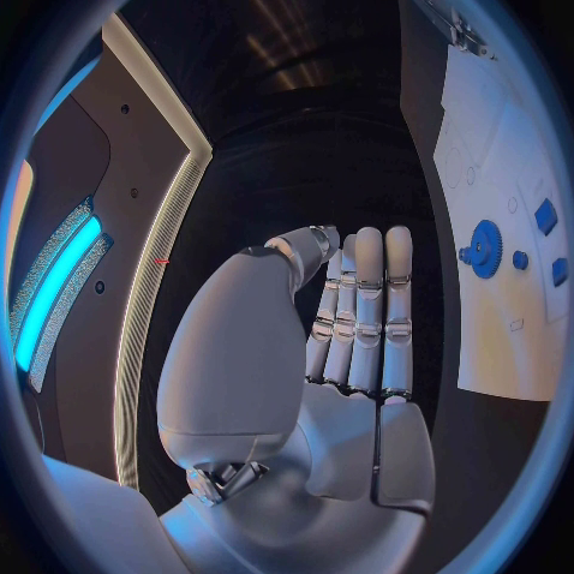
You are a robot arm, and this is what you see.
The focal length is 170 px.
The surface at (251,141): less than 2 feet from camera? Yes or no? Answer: No
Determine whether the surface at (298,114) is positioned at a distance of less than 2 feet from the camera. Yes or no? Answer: No
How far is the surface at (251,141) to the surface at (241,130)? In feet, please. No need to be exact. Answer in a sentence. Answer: They're about 1 foot apart.
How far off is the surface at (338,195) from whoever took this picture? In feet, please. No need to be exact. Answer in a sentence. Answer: I'd estimate 3 feet.
